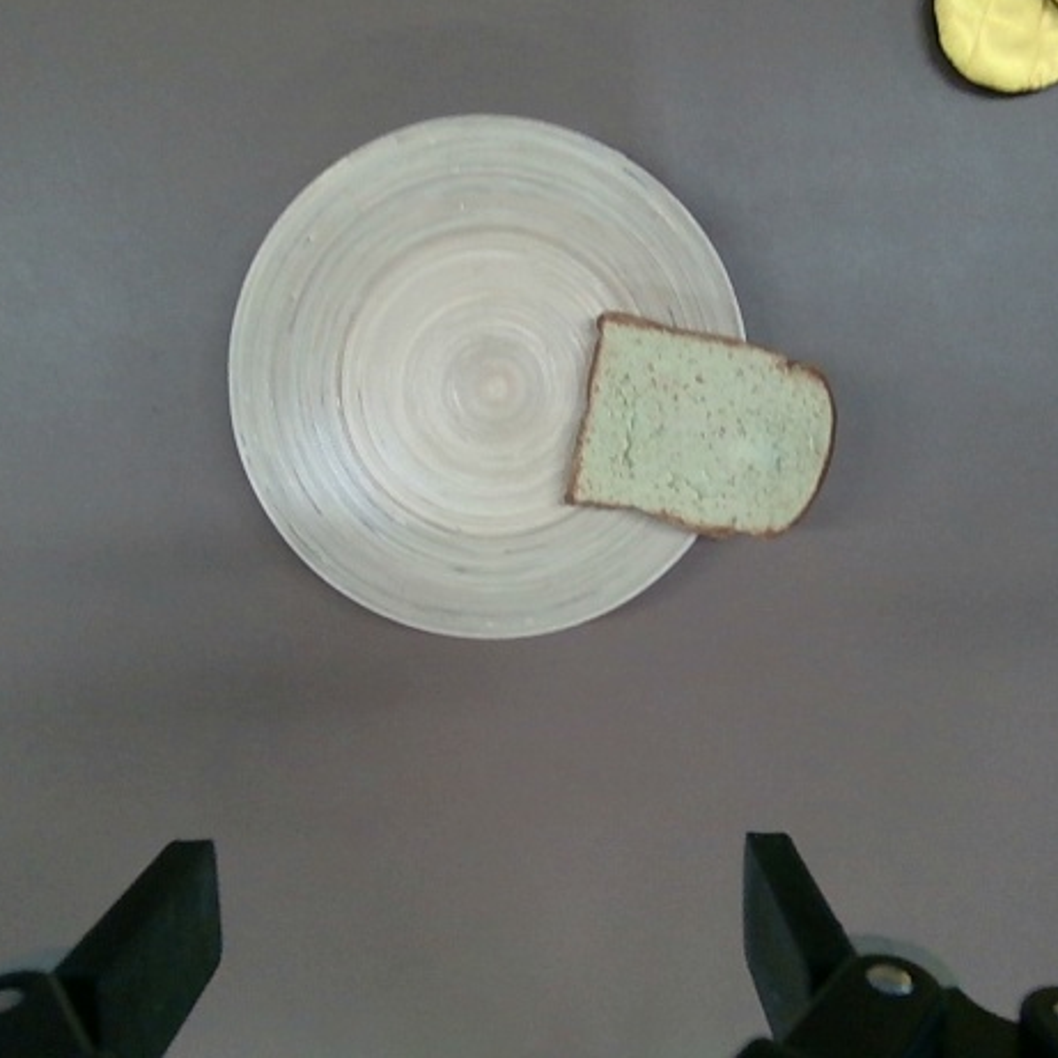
**Question:** Ignore everything else; how wide is the bread at (705, 428)?
**Answer:** 13.9 centimetres

**Question:** Tell me the distance from the camera to the yellow quilted oven mitt at (1010, 42).
**Answer:** 50.1 centimetres

**Question:** What is the direct line distance between the plate at (425, 294) and the bread at (705, 428)?
**Answer:** 18.4 centimetres

**Question:** what depth is the bread at (705, 428) at
**Answer:** 50.4 centimetres

